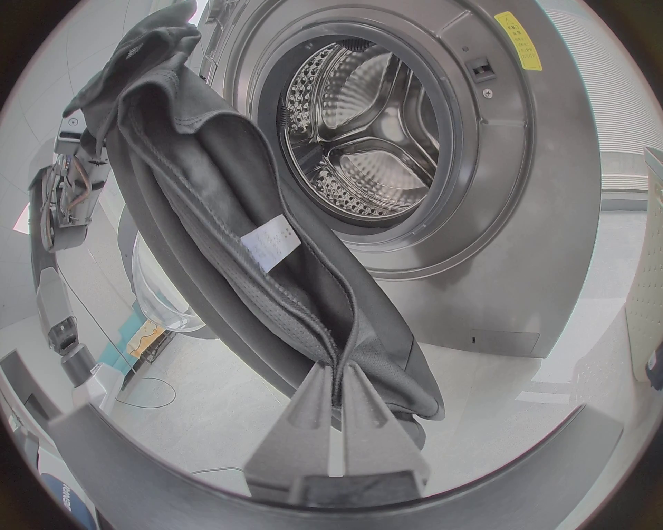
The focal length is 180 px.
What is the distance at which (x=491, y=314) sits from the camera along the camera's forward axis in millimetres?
220

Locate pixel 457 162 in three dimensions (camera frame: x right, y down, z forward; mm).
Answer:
(124, -101, 140)

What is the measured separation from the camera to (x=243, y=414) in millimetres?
476

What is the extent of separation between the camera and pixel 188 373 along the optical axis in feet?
2.883

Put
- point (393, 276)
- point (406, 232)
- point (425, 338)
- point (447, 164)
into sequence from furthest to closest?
point (425, 338) → point (393, 276) → point (406, 232) → point (447, 164)

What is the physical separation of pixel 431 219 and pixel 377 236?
89 millimetres

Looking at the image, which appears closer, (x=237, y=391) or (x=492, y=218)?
(x=492, y=218)

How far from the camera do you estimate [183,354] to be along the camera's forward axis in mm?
1122

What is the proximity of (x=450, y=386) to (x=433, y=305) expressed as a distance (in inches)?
7.73

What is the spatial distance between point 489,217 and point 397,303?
9.21 inches

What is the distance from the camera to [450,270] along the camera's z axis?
0.221 m

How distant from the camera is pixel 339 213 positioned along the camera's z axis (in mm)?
367

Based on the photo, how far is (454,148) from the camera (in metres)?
0.133

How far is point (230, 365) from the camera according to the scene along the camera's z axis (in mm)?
752

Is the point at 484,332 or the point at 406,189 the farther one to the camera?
the point at 406,189

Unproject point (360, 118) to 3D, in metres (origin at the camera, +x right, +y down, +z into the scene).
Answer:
(0.077, -0.392, 0.396)

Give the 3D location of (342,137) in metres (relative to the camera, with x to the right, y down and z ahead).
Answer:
(0.032, -0.383, 0.470)

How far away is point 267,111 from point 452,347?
586 millimetres

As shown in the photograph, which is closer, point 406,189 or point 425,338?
point 425,338

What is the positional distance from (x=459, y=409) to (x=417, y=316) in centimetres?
21.3

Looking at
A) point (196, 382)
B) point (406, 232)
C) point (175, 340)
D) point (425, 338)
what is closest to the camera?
point (406, 232)

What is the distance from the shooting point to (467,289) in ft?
0.731

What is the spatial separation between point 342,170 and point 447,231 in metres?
0.449
